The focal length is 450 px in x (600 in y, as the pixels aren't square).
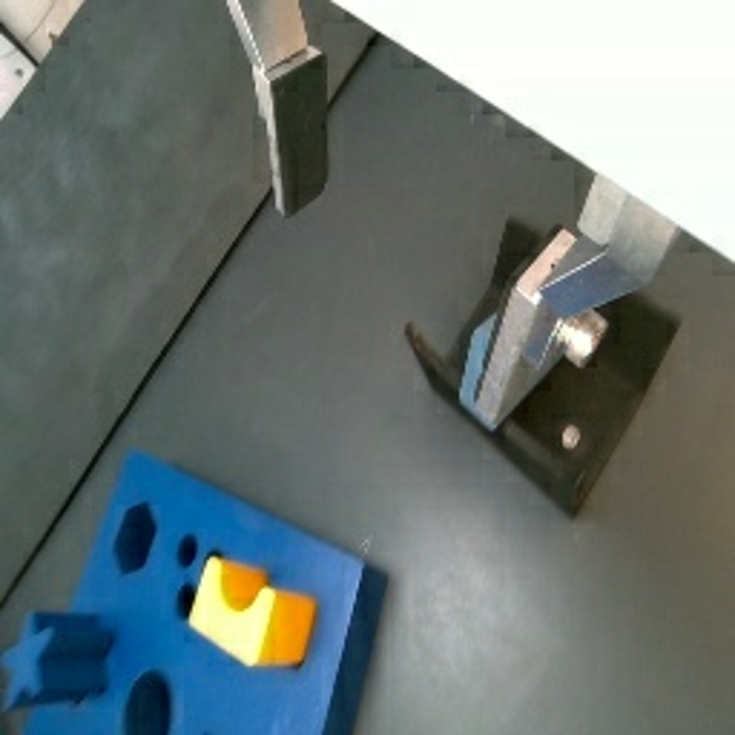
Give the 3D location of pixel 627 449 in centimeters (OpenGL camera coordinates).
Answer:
(17.1, -3.8, -28.4)

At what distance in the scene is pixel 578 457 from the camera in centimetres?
28.7

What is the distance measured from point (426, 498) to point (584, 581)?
4.20 inches

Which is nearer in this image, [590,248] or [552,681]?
[590,248]

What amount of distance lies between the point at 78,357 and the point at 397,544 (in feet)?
1.138

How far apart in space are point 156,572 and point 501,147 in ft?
1.250

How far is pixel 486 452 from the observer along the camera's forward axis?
317 mm

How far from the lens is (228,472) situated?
15.60 inches

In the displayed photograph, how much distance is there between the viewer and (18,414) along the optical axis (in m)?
0.436

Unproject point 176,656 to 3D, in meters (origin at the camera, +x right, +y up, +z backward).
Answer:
(-0.125, -0.147, -0.305)

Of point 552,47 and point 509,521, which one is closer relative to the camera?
point 552,47

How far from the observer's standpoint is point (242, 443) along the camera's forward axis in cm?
40.0

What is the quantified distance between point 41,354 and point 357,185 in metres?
0.333

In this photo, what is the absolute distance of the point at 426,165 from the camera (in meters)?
0.415

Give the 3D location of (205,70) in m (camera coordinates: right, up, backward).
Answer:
(-0.153, 0.224, -0.444)

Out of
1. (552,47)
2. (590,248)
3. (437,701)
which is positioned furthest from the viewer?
(437,701)

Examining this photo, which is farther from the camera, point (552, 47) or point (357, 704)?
point (357, 704)

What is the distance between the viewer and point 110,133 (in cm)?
42.9

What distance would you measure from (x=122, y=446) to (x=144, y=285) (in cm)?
12.5

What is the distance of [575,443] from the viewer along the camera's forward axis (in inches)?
11.22

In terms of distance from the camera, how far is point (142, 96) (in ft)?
1.419

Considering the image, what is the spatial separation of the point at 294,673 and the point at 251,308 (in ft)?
0.857

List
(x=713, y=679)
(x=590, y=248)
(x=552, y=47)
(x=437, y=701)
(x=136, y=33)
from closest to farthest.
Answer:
(x=552, y=47) < (x=590, y=248) < (x=713, y=679) < (x=437, y=701) < (x=136, y=33)
